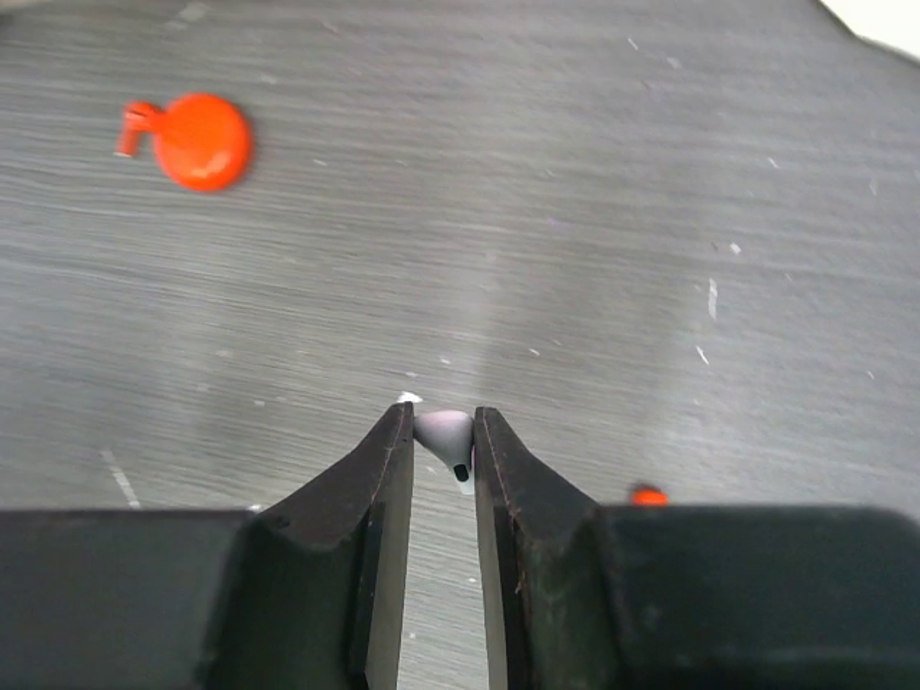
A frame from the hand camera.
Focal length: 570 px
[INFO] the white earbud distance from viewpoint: 0.14 metres
